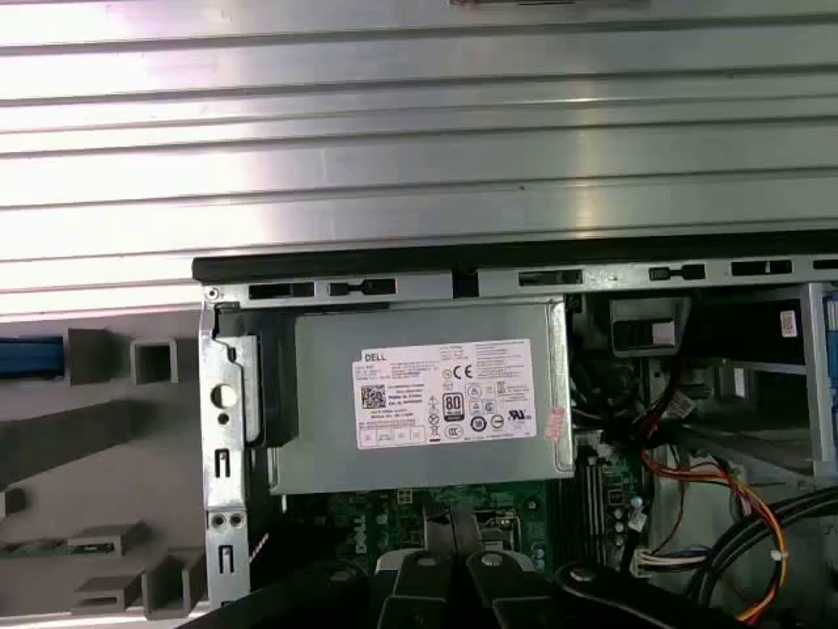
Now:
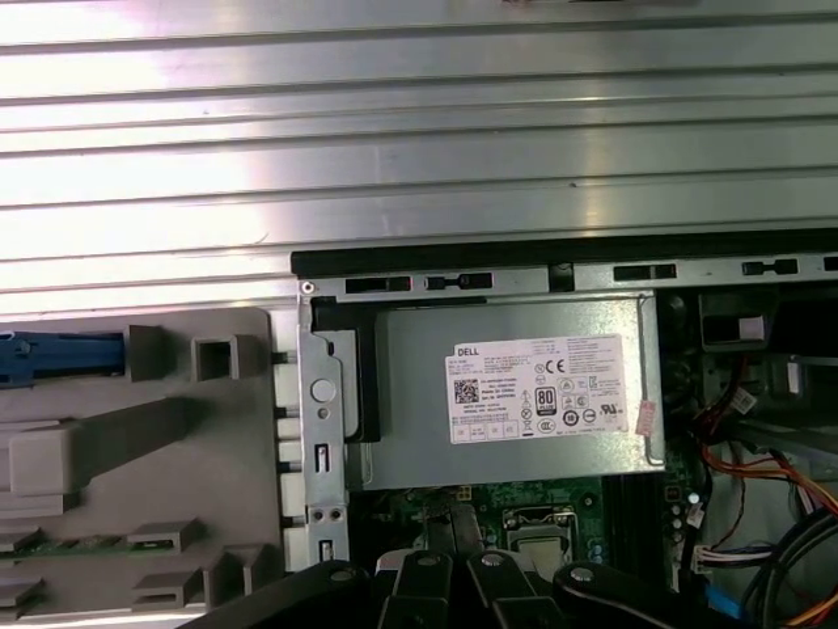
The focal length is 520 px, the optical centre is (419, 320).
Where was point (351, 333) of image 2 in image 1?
[253, 339]
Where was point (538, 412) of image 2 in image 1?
[446, 417]
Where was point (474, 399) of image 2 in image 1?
[381, 404]
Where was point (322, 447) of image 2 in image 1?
[223, 452]
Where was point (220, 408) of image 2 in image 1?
[165, 411]
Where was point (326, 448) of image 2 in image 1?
[227, 454]
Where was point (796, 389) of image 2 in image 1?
[742, 393]
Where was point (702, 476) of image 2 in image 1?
[644, 480]
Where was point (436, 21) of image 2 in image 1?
[384, 24]
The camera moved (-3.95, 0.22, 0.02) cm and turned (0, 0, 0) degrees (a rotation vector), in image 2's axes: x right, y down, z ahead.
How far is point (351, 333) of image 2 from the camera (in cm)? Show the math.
Match in image 1: (253, 339)
Lens distortion: small
Without the rotation = (253, 339) rotated by (0, 0, 0) degrees = (253, 339)
Disparity in x = 253 - 351 = -98 px
Pixels from centre = 253 - 419 = -166 px
Depth = (focal length * move right - pixels from centre * move ahead) / disparity = (520 * (-3.95) - (-166) * 0.02) / (-98) = (-2054 - (-3.32)) / (-98) = -2050.68 / (-98) = 20.9 cm
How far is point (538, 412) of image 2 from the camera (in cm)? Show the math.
Match in image 1: (446, 417)
Lens distortion: small
Without the rotation = (446, 417) rotated by (0, 0, 0) degrees = (446, 417)
Disparity in x = 446 - 538 = -92 px
Pixels from centre = 446 - 419 = 27 px
Depth = (focal length * move right - pixels from centre * move ahead) / disparity = (520 * (-3.95) - 27 * 0.02) / (-92) = (-2054 - 0.54) / (-92) = -2054.54 / (-92) = 22.3 cm
